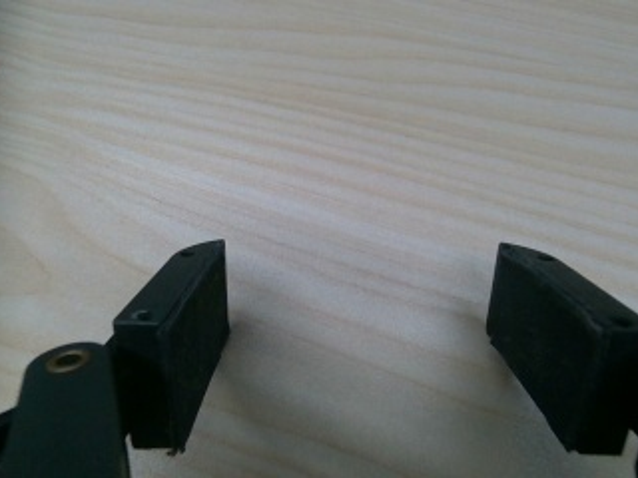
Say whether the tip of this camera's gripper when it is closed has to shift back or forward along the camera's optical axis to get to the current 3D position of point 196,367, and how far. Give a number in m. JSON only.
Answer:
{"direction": "back", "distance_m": 0.038}

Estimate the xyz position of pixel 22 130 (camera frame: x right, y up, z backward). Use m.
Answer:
(-0.096, 0.035, -0.139)

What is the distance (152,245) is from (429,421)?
3.23 inches

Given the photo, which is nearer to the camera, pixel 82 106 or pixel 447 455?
pixel 447 455

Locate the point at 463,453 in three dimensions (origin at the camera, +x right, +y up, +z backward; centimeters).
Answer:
(3.1, -4.5, -9.1)

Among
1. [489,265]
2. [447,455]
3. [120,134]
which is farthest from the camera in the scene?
[120,134]

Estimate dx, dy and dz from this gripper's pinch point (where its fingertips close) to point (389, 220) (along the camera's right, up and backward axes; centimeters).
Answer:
(1.2, 1.4, -0.9)

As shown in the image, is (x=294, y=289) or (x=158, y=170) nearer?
(x=294, y=289)

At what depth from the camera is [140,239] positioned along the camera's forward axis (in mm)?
118

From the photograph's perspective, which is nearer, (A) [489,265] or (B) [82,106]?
(A) [489,265]

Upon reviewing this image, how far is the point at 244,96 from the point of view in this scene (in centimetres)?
14.7

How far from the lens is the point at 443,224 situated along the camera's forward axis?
12.1 centimetres

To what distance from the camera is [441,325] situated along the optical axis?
10.5 cm

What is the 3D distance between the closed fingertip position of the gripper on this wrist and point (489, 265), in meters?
0.037

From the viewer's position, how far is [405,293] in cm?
11.0

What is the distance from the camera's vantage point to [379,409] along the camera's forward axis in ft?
0.313

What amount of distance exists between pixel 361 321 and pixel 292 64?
0.099 m

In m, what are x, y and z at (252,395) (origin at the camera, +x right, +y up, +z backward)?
(-0.015, -0.035, -0.097)

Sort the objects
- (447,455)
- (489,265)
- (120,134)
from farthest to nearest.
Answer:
1. (120,134)
2. (489,265)
3. (447,455)

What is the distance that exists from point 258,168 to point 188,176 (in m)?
0.021

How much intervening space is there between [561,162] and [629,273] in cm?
3.9

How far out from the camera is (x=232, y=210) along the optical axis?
123 mm

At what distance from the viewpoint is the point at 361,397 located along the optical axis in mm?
97

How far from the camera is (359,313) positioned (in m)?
0.107

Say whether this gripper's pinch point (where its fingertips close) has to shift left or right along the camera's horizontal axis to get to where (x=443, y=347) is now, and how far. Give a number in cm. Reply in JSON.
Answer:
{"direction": "right", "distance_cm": 2.2}

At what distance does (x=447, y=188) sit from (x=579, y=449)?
0.077 m

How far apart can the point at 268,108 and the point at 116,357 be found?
10.2 cm
